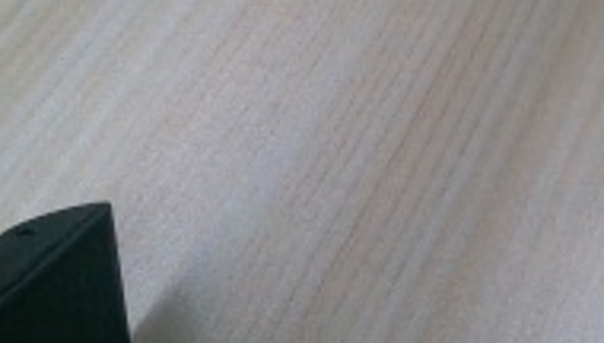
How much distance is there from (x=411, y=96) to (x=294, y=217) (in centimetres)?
2.9

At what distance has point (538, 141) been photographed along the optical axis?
4.27 inches

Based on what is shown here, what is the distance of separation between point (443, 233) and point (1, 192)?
70 mm

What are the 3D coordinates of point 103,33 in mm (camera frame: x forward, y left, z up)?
(129, 35, 24)

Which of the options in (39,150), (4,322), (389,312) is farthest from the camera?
(39,150)

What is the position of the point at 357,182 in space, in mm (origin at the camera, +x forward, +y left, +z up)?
(109, -9, -2)

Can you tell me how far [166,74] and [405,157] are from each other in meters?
0.044

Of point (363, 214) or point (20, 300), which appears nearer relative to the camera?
point (20, 300)

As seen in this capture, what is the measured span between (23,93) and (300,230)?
55 mm

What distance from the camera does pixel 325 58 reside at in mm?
121

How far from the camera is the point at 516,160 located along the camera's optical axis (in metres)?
0.107

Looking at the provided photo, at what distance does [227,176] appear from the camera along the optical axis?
11.2cm

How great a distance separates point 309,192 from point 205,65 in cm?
3.1

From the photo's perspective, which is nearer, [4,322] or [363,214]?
[4,322]

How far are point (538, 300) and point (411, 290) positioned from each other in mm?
19

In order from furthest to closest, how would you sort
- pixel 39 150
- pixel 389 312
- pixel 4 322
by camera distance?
pixel 39 150, pixel 389 312, pixel 4 322

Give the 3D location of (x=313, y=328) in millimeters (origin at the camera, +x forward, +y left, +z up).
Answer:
(98, -2, -22)

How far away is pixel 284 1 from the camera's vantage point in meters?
0.129

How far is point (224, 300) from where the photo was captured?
102 mm

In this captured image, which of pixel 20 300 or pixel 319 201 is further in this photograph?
pixel 319 201

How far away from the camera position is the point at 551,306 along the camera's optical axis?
0.312 feet

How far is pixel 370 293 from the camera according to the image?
0.100m

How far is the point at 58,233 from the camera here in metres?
0.078
